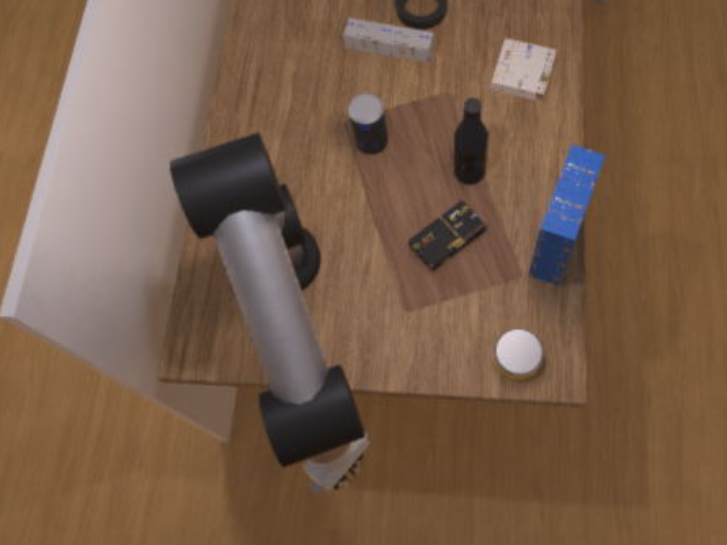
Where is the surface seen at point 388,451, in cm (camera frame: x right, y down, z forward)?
(6.5, 45.4, 199.3)

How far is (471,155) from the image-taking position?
1378 millimetres

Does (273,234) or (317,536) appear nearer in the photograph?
(273,234)

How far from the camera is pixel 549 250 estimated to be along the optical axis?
126.9cm

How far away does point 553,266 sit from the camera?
1324 mm

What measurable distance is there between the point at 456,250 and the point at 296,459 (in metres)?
0.547

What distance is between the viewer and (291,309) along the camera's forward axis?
100.0cm

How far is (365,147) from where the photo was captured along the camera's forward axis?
150.2 cm

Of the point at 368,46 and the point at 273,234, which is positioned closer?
the point at 273,234

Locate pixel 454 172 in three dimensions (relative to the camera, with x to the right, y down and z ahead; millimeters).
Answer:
(176, -193, 1482)

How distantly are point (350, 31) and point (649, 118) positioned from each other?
3.603ft

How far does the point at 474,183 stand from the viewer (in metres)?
1.480

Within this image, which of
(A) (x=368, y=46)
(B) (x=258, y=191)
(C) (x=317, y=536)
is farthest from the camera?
(C) (x=317, y=536)

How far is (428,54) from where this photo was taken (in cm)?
157.1

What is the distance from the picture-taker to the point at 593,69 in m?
2.330

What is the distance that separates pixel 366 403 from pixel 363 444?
2.885 ft

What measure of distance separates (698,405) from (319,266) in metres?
1.120
